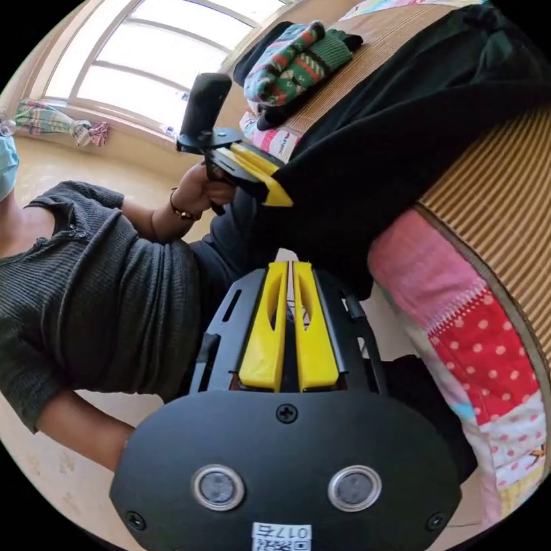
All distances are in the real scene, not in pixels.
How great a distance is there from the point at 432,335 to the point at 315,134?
0.377 meters

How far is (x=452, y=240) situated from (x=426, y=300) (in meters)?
0.062

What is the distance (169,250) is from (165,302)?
120 millimetres

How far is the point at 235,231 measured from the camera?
1.574 ft

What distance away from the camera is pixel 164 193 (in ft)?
4.403

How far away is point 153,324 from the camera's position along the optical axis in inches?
10.76

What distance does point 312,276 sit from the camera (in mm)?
106

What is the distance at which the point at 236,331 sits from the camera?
0.076 metres

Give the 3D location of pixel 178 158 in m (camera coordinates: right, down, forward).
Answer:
(-0.897, -1.048, 1.377)

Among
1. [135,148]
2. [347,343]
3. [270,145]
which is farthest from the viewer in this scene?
[135,148]

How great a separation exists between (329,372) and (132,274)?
1.128ft

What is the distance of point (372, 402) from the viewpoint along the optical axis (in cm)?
4.4

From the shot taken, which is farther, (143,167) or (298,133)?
(143,167)

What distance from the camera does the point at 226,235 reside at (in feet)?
1.598

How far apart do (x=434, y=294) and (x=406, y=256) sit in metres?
0.047

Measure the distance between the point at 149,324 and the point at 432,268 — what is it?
387mm

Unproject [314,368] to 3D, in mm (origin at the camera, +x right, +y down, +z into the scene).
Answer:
(14, 34, 62)

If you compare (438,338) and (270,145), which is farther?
(270,145)

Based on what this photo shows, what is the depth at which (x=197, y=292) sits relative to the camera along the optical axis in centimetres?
34.2

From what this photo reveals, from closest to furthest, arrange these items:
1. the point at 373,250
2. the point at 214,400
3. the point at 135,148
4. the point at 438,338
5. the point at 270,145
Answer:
the point at 214,400 → the point at 438,338 → the point at 373,250 → the point at 270,145 → the point at 135,148

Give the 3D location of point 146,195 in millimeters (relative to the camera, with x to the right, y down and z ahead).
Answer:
(-1012, -607, 1190)

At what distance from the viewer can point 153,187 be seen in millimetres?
1292

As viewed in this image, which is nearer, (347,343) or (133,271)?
(347,343)
